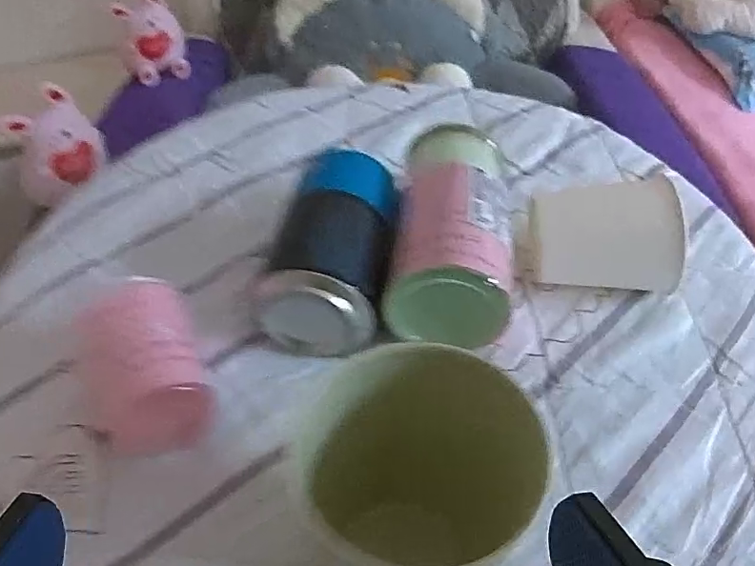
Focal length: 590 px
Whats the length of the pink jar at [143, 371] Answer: About 9 centimetres.
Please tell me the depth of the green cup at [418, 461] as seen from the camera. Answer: About 23 centimetres.
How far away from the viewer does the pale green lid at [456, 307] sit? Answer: About 28 centimetres.
